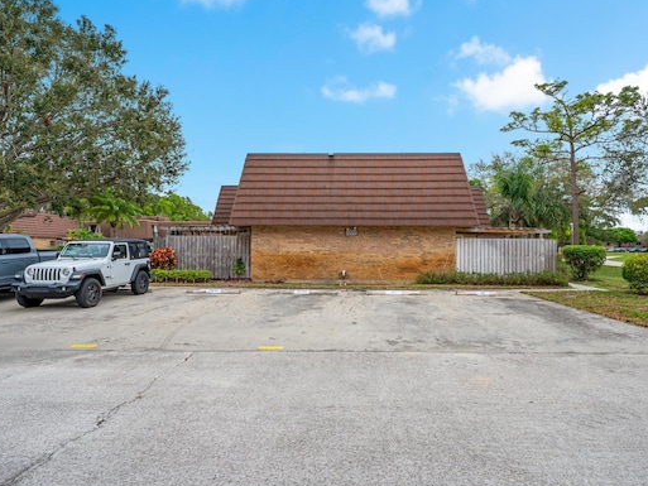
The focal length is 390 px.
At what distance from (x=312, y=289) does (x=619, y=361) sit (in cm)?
990

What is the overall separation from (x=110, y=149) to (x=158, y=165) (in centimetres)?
236

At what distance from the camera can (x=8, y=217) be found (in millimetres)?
19501

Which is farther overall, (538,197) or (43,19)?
(538,197)

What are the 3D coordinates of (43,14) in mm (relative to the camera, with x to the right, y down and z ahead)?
(-12038, -9862, 17626)

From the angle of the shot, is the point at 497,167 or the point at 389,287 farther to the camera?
the point at 497,167

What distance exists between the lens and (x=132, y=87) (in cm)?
1975

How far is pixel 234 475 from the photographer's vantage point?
2.86 meters

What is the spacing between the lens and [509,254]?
1633cm

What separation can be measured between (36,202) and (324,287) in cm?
1367

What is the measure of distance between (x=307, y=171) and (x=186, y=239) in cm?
614

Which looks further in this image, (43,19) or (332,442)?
(43,19)

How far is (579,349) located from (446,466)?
472cm

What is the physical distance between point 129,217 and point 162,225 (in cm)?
2547

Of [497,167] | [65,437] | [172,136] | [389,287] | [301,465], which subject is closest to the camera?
[301,465]

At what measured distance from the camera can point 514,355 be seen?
234 inches

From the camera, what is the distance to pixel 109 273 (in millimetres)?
11346

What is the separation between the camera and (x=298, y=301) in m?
11.8

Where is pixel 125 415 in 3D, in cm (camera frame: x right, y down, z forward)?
(-192, 168, 393)

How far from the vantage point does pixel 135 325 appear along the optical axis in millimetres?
8431

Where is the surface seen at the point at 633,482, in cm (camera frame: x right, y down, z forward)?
(220, 170, 265)

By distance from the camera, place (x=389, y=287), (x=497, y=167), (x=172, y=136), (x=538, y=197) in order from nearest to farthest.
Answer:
(x=389, y=287)
(x=172, y=136)
(x=538, y=197)
(x=497, y=167)

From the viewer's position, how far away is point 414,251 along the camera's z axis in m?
16.4
